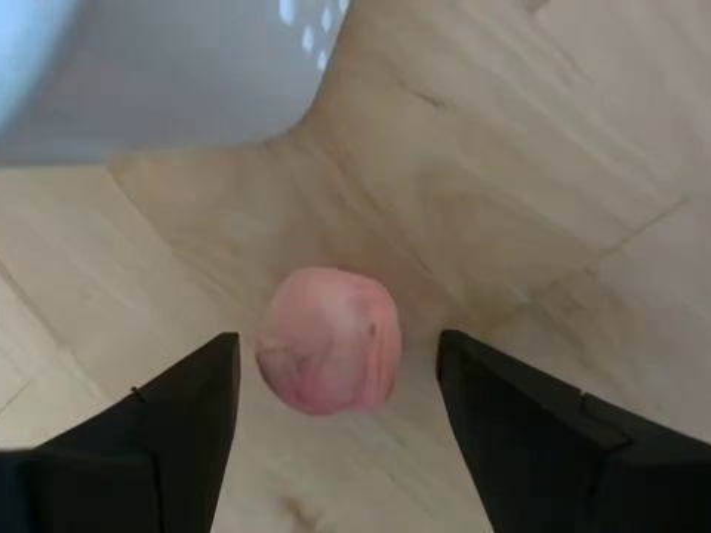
The TCP must translate sideways to align with the pink-red ball at (x=328, y=353), by 3 mm to the left.
